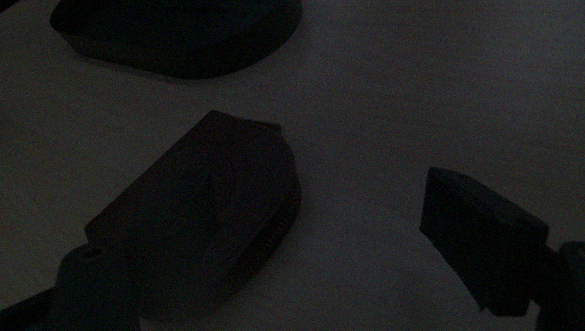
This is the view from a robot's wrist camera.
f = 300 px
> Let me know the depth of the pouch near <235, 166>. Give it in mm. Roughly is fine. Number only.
158
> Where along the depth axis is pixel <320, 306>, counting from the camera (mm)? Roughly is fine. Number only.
137
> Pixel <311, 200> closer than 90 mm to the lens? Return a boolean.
false
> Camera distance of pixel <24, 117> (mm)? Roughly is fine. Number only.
279
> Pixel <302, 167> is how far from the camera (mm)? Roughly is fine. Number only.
180
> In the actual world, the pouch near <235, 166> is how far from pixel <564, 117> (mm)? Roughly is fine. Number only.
179
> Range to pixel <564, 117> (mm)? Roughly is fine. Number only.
161
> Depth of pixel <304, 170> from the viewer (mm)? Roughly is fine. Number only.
179
